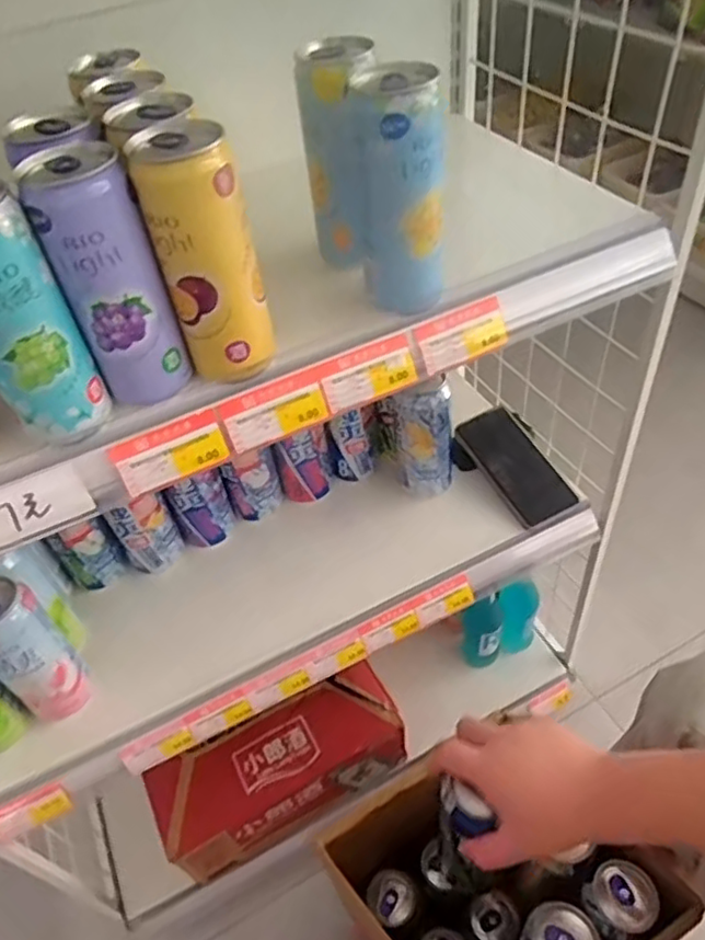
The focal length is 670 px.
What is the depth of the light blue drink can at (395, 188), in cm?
43.7
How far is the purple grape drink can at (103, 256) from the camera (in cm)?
39.1
